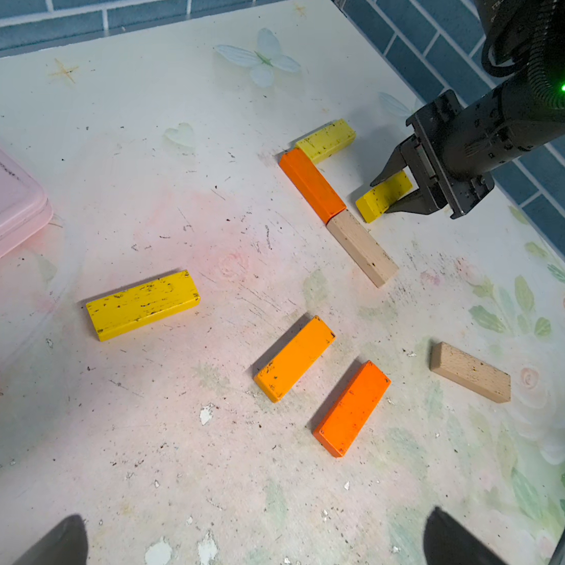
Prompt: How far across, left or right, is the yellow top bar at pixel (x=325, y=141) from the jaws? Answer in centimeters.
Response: 8.4 cm to the right

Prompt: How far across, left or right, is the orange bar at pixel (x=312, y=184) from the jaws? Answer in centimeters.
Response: 6.3 cm to the right

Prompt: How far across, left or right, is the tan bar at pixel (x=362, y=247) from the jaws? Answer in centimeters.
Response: 11.5 cm to the right

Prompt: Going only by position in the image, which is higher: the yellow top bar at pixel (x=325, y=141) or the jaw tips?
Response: the yellow top bar at pixel (x=325, y=141)

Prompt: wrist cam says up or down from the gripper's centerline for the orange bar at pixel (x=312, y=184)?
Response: up

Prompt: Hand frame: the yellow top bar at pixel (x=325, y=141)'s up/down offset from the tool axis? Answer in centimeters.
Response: 8.2 cm up

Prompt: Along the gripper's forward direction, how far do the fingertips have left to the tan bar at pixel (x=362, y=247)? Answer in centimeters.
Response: 30.2 cm

